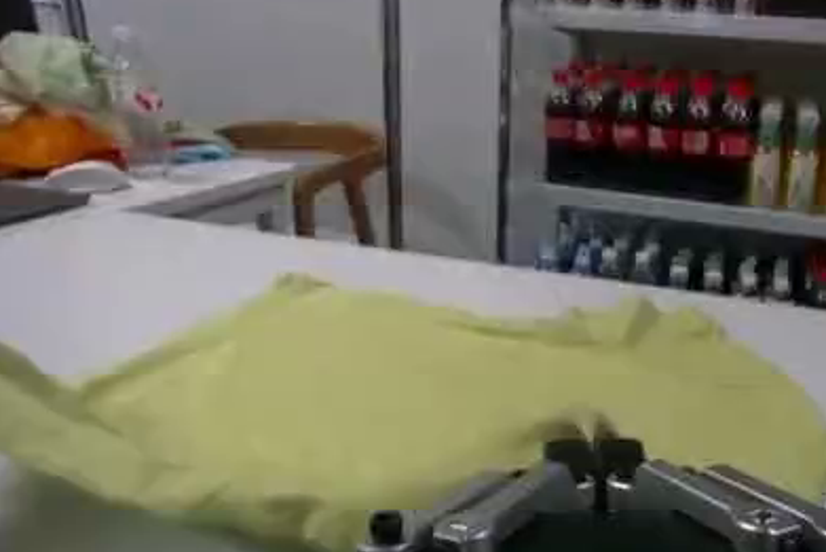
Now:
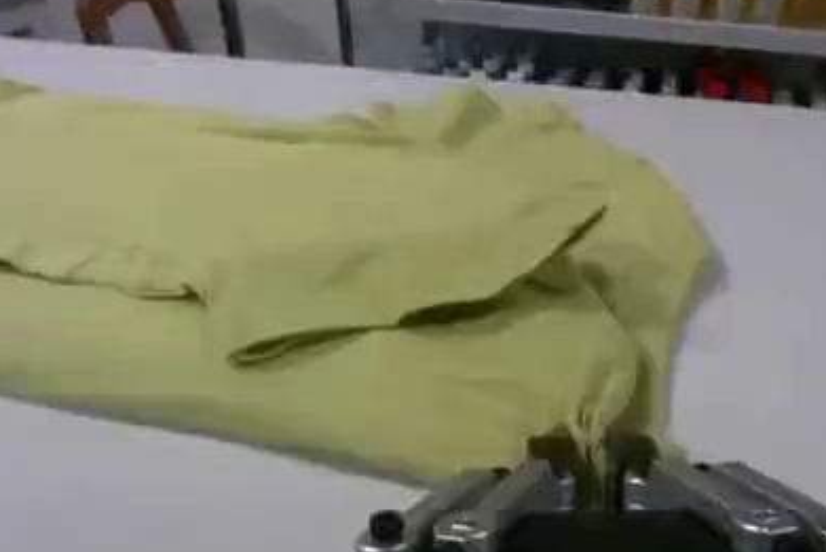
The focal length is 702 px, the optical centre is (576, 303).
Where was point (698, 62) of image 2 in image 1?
[809, 249]
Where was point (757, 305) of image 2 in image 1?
out of view
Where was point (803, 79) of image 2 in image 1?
out of view
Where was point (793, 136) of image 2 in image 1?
out of view
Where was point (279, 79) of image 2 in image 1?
[485, 279]
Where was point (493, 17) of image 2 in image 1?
[628, 207]
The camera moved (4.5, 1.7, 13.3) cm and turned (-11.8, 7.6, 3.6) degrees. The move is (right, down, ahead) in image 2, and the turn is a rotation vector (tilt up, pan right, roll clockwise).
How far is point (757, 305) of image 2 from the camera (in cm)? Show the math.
In image 1: out of view, so can't triangulate
Estimated depth ≈ 31.7 cm
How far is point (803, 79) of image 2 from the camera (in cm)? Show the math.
In image 1: out of view, so can't triangulate
Estimated depth ≈ 140.3 cm
